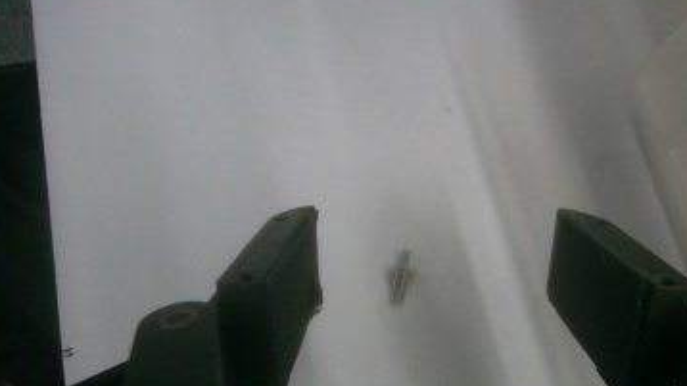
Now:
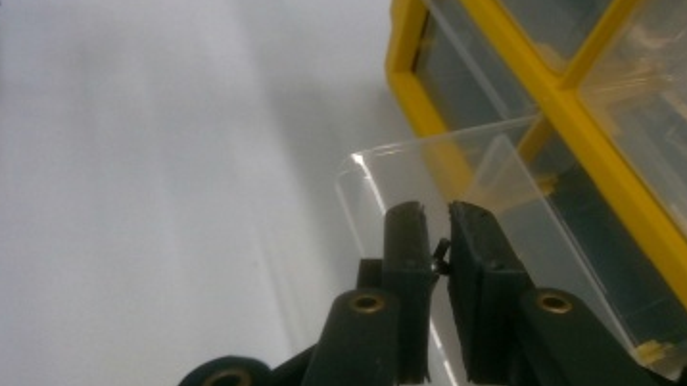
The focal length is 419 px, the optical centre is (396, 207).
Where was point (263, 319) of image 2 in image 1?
[465, 196]
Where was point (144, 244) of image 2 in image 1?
[288, 74]
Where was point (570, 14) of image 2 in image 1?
out of view
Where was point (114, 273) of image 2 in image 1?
[251, 114]
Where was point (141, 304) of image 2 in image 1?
[292, 160]
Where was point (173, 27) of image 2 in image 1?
out of view
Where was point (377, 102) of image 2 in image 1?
out of view
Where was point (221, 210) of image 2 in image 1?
[391, 27]
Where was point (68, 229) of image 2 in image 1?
[183, 46]
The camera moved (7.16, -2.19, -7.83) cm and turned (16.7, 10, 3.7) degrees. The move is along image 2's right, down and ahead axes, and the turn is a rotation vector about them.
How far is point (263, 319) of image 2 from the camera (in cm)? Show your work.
Same point in image 1: (465, 196)
Lens distortion: small
With the camera's turn undone = (465, 196) rotated by (-16.7, -10, -3.7) degrees = (395, 318)
Disparity in x = 395 - 263 = 132 px
Pixels from centre = 395 - 396 = -1 px
Depth = (focal length × move right - pixels from centre × move ahead) / disparity = (419 × 7.16 - (-1) × (-7.83)) / 132 = (3000.04 - 7.83) / 132 = 2992.21 / 132 = 22.7 cm
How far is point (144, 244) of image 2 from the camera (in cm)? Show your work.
Same point in image 1: (288, 74)
Lens distortion: small
With the camera's turn undone = (288, 74) rotated by (-16.7, -10, -3.7) degrees = (208, 206)
Disparity in x = 208 - 144 = 64 px
Pixels from centre = 208 - 396 = -188 px
Depth = (focal length × move right - pixels from centre × move ahead) / disparity = (419 × 7.16 - (-188) × (-7.83)) / 64 = (3000.04 - 1472.04) / 64 = 1528 / 64 = 23.9 cm
